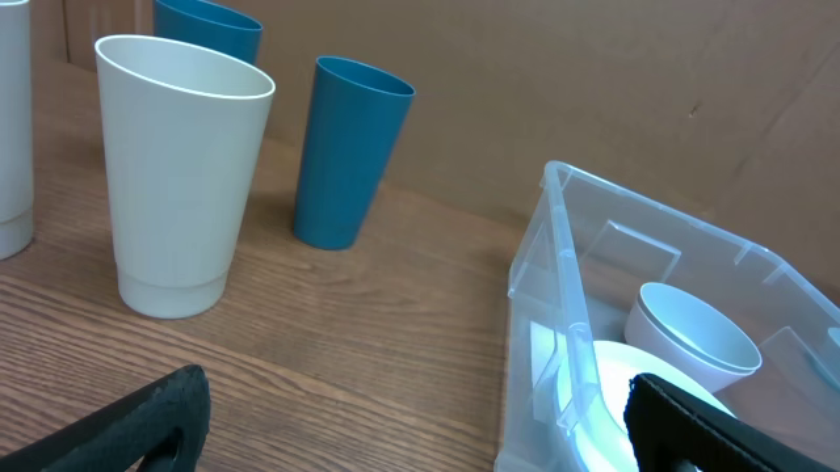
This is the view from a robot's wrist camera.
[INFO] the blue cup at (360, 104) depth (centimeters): 34
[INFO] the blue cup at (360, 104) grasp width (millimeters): 75
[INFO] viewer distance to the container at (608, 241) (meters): 0.49
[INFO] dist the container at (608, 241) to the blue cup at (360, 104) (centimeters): 32
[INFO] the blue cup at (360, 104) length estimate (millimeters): 178
